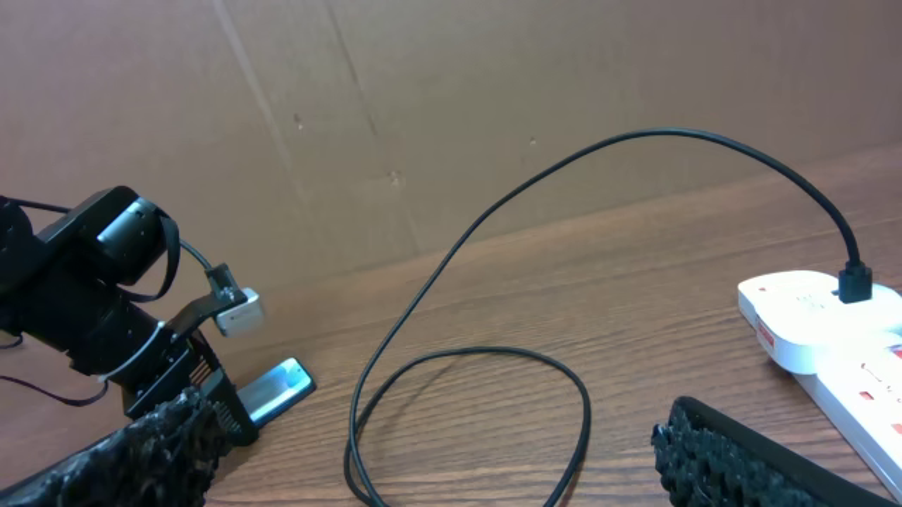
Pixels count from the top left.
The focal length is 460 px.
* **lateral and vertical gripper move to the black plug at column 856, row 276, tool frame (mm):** 242 to the right / 54 down
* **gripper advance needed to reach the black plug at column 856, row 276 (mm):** 168
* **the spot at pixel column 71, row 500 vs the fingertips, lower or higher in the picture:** lower
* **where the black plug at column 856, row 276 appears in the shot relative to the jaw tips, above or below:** above
